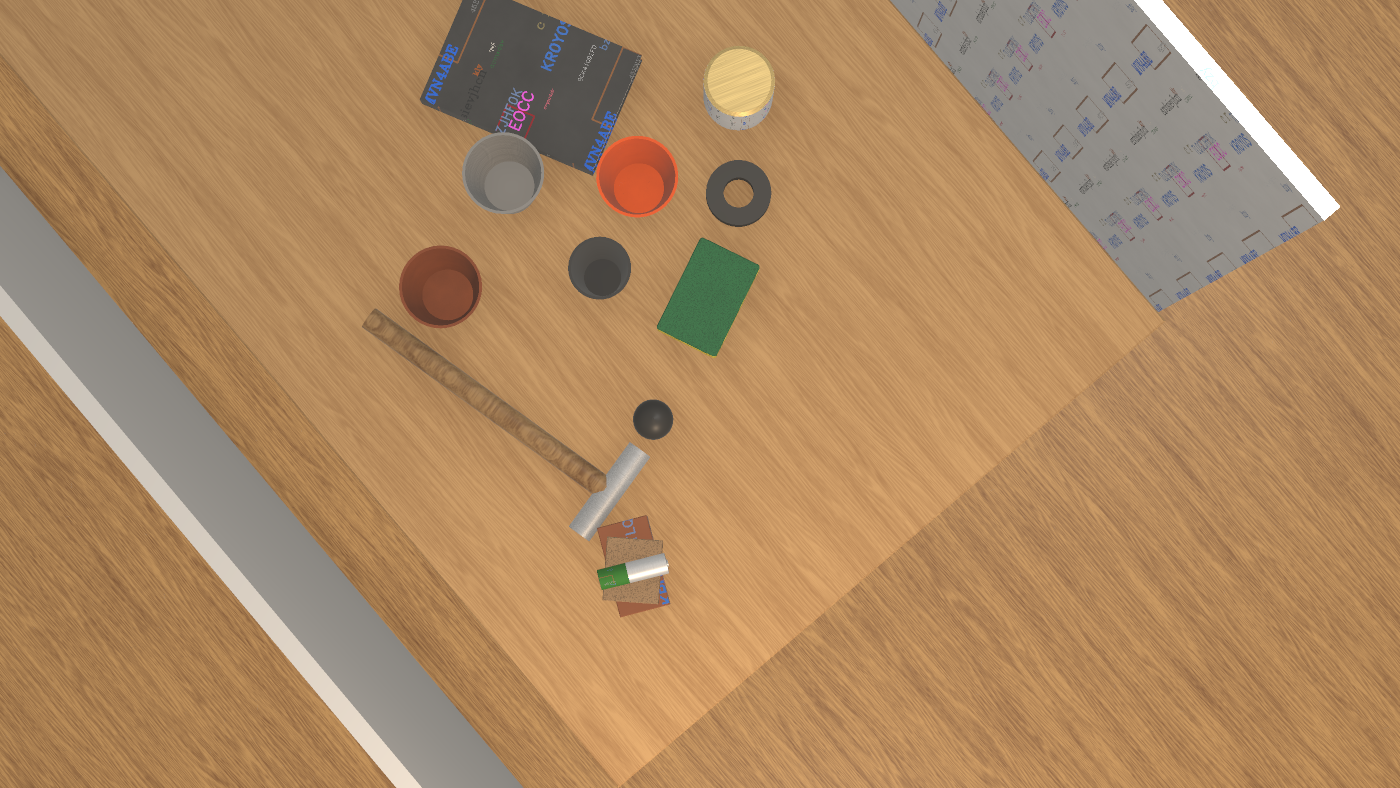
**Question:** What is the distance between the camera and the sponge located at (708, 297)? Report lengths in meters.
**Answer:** 3.33

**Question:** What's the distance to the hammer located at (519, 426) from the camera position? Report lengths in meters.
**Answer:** 3.32

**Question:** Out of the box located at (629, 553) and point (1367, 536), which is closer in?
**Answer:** box located at (629, 553)

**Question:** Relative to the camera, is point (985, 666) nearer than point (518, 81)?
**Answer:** Nope.

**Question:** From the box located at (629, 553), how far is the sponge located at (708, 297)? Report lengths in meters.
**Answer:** 0.31

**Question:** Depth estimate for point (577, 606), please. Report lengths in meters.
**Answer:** 3.34

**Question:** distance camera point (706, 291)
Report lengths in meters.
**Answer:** 3.33

